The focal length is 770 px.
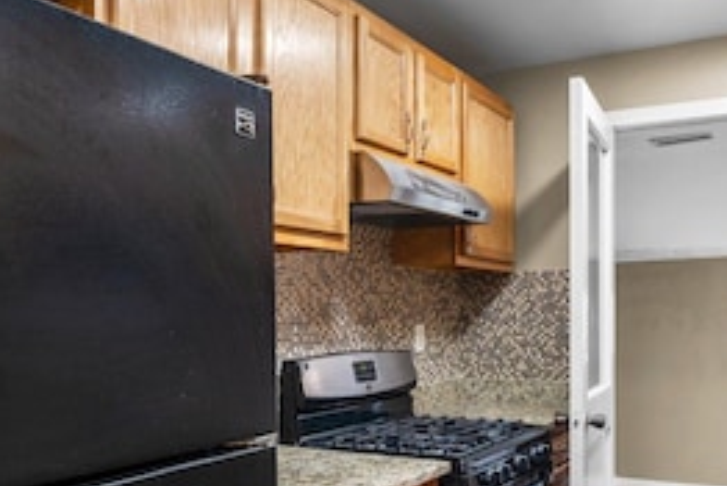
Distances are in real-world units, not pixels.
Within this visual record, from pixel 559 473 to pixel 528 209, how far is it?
120 cm

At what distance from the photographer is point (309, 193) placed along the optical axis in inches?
83.4

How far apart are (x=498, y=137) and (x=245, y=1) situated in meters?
1.60

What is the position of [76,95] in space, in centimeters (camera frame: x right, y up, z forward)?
(-30, 15, 85)

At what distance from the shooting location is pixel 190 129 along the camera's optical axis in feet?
3.27

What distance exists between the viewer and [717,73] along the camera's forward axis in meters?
3.07

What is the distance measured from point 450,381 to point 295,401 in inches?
47.7

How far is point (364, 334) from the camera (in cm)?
292

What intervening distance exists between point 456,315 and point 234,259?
8.38 feet

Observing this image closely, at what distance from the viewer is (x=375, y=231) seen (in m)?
3.02

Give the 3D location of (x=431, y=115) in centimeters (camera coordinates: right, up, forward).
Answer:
(25, 44, 279)

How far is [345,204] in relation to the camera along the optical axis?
7.43 feet

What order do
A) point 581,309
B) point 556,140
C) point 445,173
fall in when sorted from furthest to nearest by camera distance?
point 556,140, point 445,173, point 581,309

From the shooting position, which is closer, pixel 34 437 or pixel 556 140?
pixel 34 437

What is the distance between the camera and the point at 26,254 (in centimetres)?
78

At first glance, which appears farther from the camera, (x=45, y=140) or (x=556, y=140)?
(x=556, y=140)

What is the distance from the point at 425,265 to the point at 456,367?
68 cm

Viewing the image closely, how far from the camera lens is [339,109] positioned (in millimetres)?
2296

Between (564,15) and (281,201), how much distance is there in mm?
1505

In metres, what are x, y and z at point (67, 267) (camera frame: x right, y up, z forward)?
(-0.30, -0.03, 0.82)

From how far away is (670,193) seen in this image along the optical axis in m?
4.88

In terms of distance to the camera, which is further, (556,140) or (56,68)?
(556,140)

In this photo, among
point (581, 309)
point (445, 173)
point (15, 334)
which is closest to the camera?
point (15, 334)
